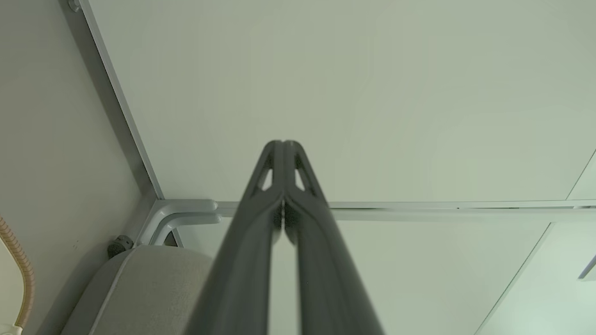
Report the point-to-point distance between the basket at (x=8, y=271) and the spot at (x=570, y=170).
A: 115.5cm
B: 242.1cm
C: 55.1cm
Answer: A
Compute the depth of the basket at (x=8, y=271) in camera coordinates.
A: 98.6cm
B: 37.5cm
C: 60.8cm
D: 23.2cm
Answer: B
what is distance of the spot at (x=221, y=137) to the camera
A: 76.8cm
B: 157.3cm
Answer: A
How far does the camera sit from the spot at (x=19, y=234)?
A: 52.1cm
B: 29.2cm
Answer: A
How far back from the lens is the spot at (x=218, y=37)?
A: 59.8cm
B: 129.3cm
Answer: A
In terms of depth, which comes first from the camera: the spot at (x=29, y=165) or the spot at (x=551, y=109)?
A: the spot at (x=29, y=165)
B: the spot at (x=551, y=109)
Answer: A
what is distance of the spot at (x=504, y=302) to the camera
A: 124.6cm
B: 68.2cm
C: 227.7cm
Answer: A
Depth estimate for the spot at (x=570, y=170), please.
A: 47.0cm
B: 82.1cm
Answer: B
